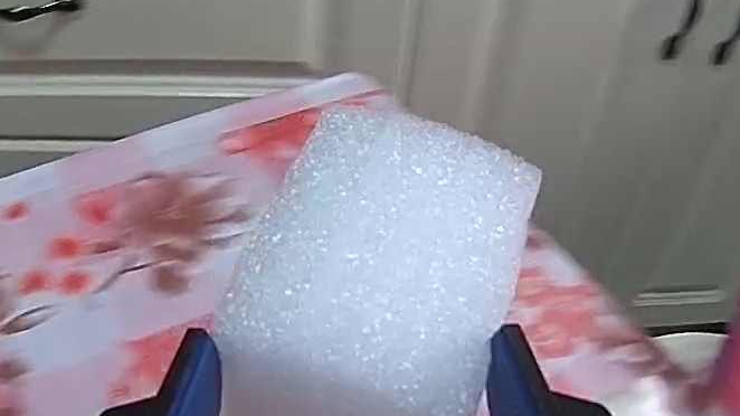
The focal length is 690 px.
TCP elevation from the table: 15.7 cm
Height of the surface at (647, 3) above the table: 2.0 cm
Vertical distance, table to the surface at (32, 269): 0.0 cm
